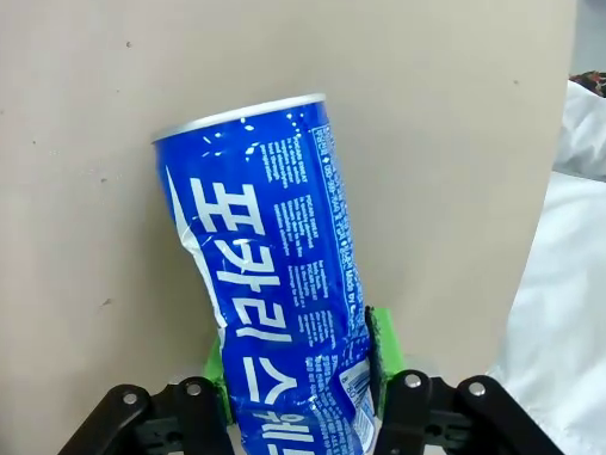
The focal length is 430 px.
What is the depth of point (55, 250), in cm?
13.2
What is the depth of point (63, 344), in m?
0.139
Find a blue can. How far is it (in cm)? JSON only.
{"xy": [252, 182], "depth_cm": 9.5}
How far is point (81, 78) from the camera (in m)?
0.125
